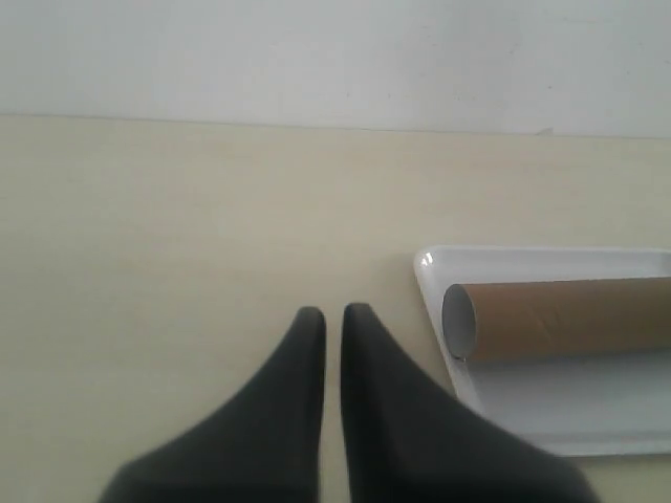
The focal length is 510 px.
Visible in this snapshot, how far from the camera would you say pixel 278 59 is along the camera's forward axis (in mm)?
632

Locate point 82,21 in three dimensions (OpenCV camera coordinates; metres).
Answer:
(-0.288, -0.237, 0.598)

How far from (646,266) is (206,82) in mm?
517

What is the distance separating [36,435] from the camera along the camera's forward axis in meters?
0.291

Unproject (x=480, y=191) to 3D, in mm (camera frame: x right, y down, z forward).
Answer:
(161, -40, 565)

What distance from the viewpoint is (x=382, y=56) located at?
2.090 feet

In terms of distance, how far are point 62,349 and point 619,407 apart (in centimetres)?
36.1

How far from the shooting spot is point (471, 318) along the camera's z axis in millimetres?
333

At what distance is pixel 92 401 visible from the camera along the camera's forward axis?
1.021 feet

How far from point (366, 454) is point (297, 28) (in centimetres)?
60.1

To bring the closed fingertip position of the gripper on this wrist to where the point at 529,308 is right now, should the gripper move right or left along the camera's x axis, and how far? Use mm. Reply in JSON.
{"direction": "right", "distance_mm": 123}

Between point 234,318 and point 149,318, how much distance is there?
0.060 metres

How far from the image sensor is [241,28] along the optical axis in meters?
0.610

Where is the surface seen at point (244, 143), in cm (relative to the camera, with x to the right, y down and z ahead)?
(-10.8, -10.4, 63.0)

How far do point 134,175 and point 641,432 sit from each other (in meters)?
0.491

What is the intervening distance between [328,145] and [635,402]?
424 mm

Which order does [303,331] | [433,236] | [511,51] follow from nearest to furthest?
[303,331]
[433,236]
[511,51]

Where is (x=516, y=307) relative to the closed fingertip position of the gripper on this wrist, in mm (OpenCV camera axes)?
(114, 18, 209)

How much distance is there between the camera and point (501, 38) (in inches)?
24.93

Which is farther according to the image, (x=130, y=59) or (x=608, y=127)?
(x=608, y=127)

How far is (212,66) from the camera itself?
0.633 meters

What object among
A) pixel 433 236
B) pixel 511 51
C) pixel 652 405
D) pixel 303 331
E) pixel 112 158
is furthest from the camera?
pixel 511 51

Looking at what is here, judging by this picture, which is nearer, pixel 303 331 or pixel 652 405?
pixel 303 331

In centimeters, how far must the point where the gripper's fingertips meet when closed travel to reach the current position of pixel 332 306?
27.5

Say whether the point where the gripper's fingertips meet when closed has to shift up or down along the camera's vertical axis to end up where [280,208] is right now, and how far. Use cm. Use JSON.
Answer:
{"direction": "up", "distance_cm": 5.2}

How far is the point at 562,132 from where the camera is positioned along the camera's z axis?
0.709 metres
